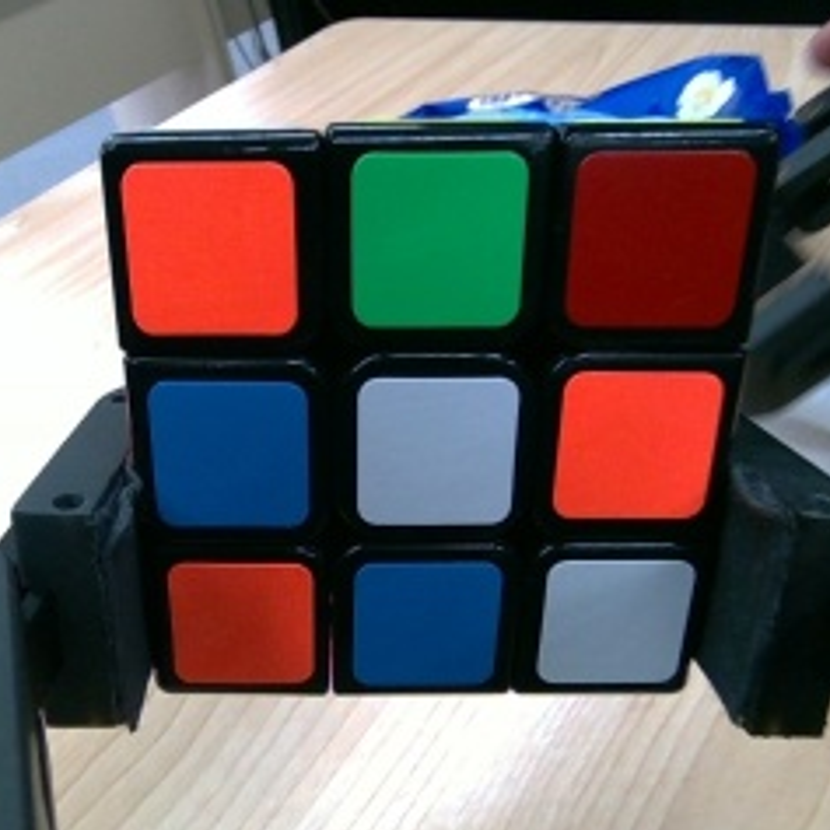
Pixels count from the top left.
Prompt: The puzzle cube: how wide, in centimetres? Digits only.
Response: 6.3

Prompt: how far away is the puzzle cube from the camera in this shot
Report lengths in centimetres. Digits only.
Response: 7.9

